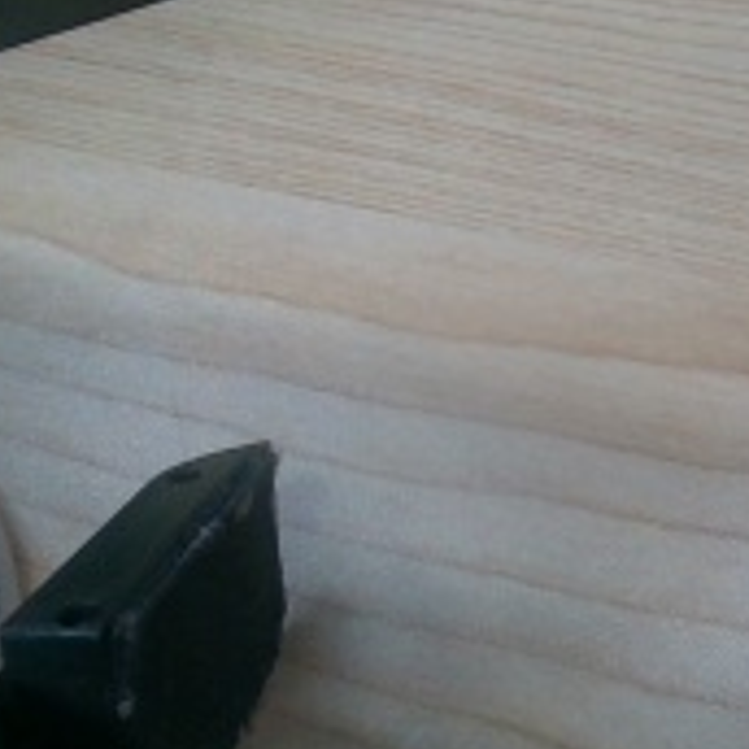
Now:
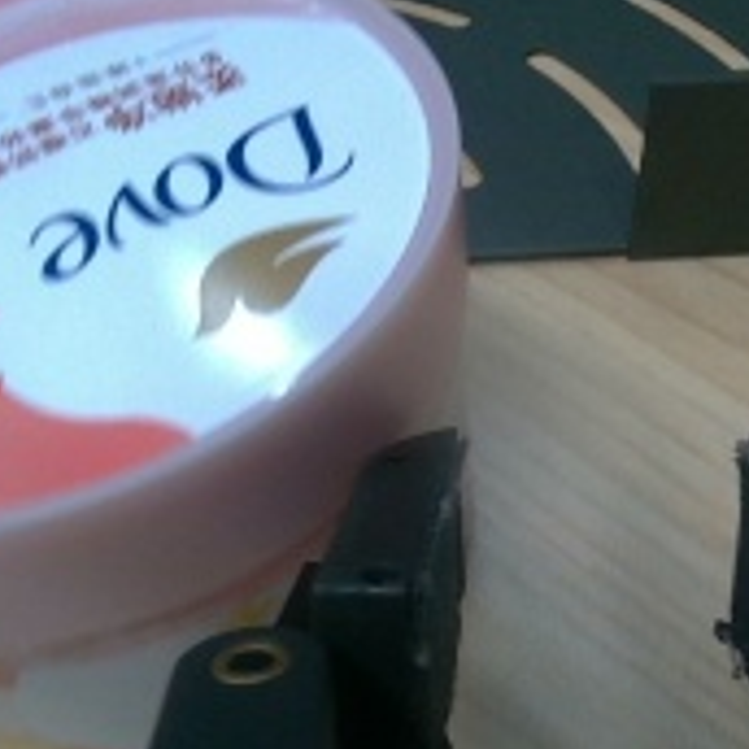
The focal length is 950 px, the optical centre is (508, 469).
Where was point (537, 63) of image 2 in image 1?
out of view
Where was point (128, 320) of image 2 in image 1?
out of view
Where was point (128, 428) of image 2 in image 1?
out of view
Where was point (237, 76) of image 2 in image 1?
out of view
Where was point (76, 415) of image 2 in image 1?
out of view
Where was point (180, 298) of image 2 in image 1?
out of view
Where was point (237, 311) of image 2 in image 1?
out of view
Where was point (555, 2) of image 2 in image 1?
out of view
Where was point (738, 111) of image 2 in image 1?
out of view
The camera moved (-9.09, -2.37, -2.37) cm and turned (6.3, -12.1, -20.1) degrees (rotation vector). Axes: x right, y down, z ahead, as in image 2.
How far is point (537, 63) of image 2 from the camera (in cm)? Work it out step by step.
Same point in image 1: out of view, so can't triangulate
Estimated depth ≈ 23.4 cm
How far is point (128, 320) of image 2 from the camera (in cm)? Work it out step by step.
Same point in image 1: out of view, so can't triangulate
Estimated depth ≈ 9.1 cm
